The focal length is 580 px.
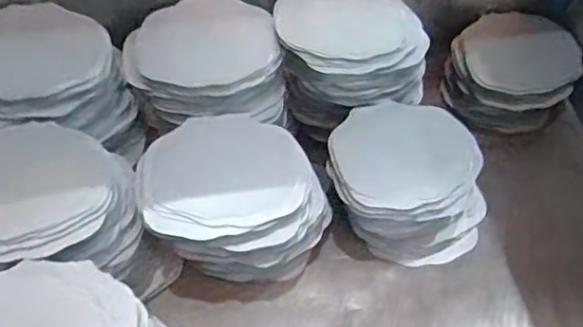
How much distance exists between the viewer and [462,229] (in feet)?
2.255

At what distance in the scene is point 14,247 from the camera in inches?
21.19

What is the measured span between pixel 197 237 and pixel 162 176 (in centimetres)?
7.4

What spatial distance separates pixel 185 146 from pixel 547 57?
1.571 feet

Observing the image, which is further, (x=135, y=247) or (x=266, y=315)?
(x=266, y=315)

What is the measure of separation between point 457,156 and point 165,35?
14.14 inches

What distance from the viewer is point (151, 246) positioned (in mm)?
642

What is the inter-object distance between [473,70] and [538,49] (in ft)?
0.317

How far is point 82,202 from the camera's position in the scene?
0.561 m

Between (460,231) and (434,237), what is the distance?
41 mm

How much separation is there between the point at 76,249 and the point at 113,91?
0.628 ft

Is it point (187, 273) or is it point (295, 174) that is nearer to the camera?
point (295, 174)

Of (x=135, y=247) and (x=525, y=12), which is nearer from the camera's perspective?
(x=135, y=247)

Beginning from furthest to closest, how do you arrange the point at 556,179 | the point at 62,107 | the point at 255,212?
the point at 556,179 → the point at 62,107 → the point at 255,212

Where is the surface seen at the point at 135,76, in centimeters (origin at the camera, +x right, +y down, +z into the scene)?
(-16.6, -9.2, 64.6)

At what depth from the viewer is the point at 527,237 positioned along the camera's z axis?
2.333 ft

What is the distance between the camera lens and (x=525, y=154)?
2.508 ft

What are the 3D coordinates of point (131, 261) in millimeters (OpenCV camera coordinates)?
(-167, 103, 619)

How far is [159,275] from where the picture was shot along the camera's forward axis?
0.657m

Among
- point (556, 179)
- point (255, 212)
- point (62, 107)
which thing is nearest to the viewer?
point (255, 212)

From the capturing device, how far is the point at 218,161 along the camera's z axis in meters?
0.590

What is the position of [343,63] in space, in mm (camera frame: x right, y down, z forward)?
(56, -107, 627)

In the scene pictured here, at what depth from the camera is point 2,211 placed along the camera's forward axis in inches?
21.84
